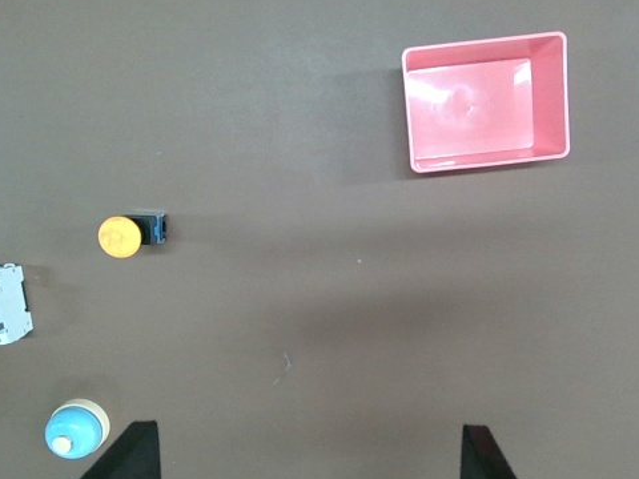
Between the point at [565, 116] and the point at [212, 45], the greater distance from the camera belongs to the point at [212, 45].
